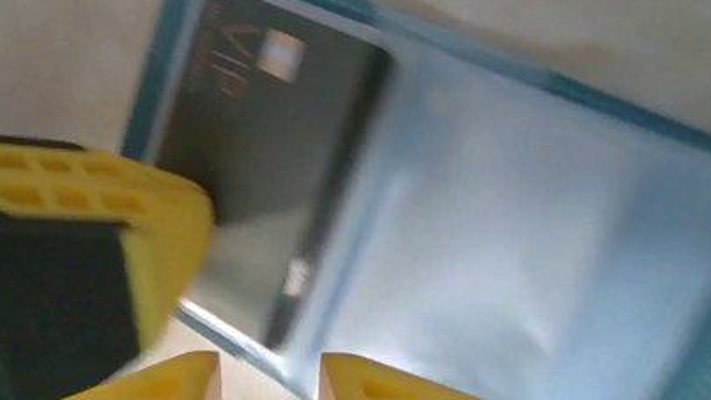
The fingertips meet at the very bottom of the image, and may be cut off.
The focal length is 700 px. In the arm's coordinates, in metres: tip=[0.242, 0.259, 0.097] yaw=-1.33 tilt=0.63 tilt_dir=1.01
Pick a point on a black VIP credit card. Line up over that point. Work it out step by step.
Black VIP credit card: at (276, 98)
Where the gripper would land: (425, 267)
Gap right in the picture ≈ -0.037 m
Gap up in the picture ≈ 0.041 m
Picture right, in the arm's axes = (cos(yaw), sin(yaw)) = (cos(-1.33), sin(-1.33)) = (0.238, -0.971)
Picture up, in the arm's axes = (-sin(yaw), cos(yaw)) = (0.971, 0.238)
Move = gap right * picture right + gap up * picture up = -0.037 * (0.238, -0.971) + 0.041 * (0.971, 0.238) = (0.031, 0.046) m
New position = tip + move = (0.242, 0.259) + (0.031, 0.046) = (0.273, 0.305) m
Length of the move = sqrt(0.031^2 + 0.046^2) = 0.055 m
Already lined up (within 0.02 m)? 0.055 >= 0.02, so no
